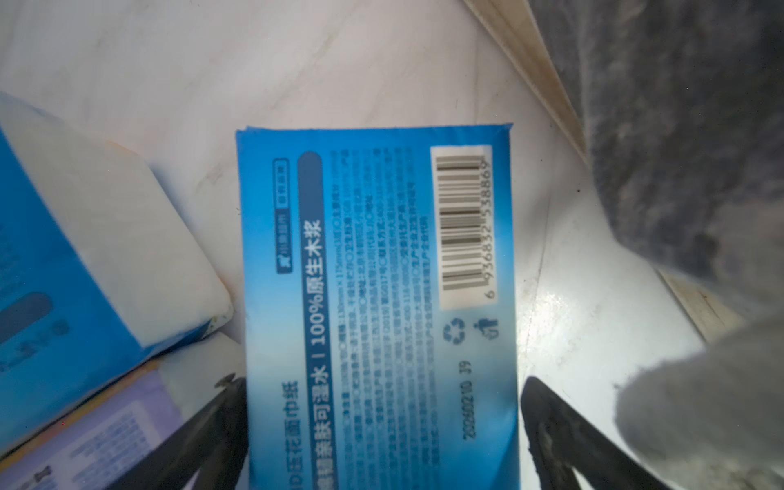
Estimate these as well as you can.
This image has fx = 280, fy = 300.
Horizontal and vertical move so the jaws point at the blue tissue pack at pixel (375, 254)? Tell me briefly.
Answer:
Approximately 0.4 cm to the left and 4.8 cm up.
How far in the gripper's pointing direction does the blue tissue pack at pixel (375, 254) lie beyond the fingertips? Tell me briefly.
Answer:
Approximately 0.8 cm.
